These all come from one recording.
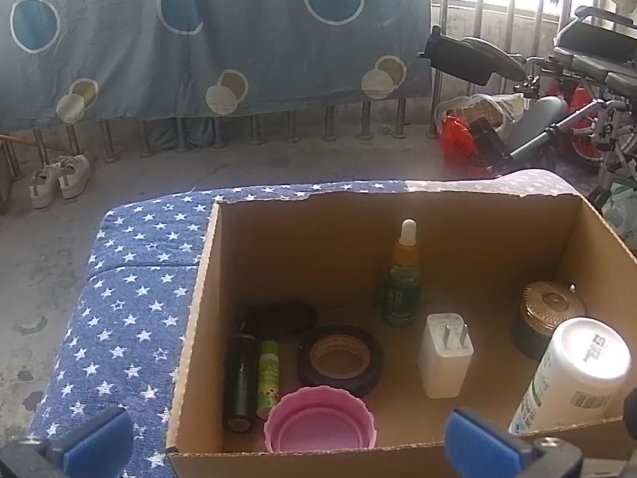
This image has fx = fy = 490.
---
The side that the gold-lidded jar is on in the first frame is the right.
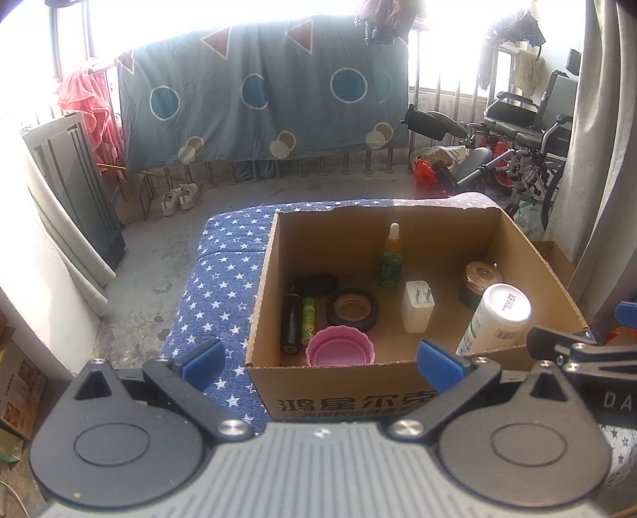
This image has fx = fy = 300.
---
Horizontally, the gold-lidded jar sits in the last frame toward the right.
